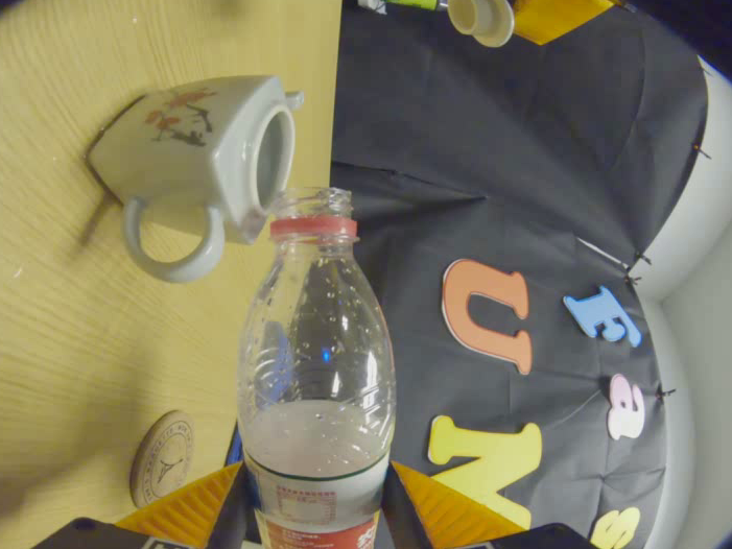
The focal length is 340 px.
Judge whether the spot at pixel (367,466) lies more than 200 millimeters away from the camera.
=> No.
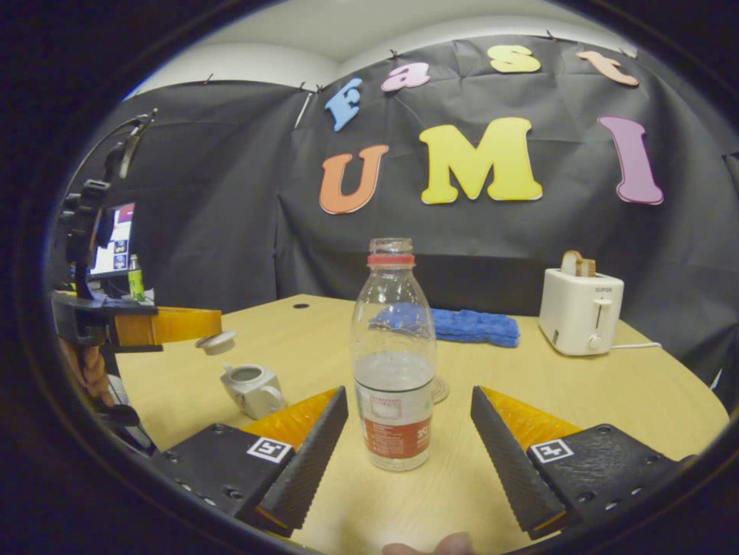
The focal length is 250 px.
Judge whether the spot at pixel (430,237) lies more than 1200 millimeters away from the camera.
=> No.
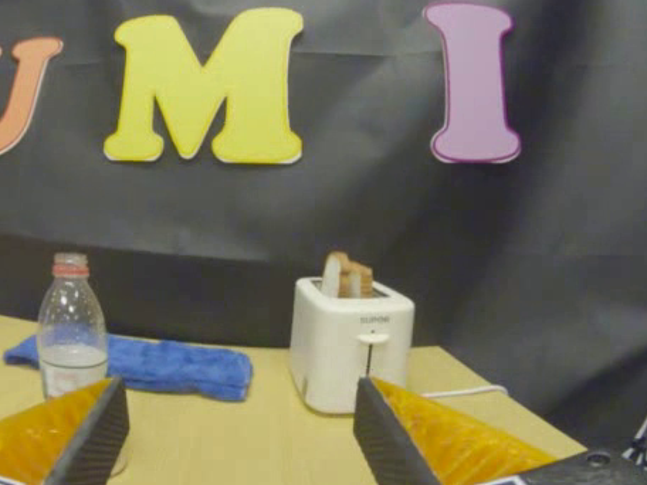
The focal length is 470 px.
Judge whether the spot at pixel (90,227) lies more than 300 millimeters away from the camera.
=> Yes.
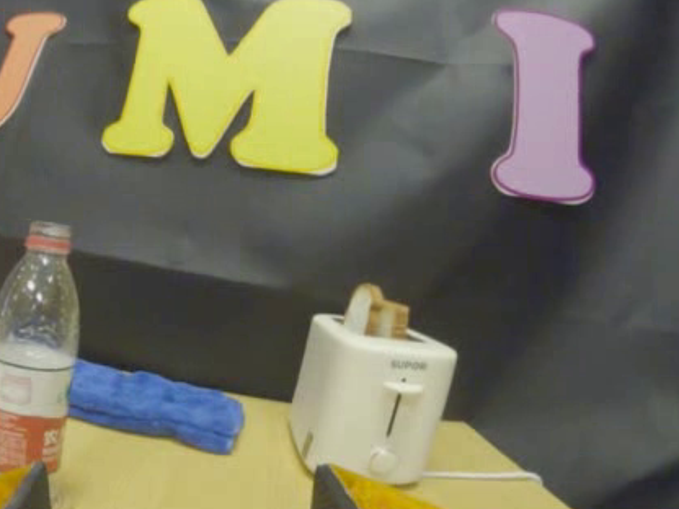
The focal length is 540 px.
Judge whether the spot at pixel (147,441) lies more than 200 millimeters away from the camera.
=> Yes.
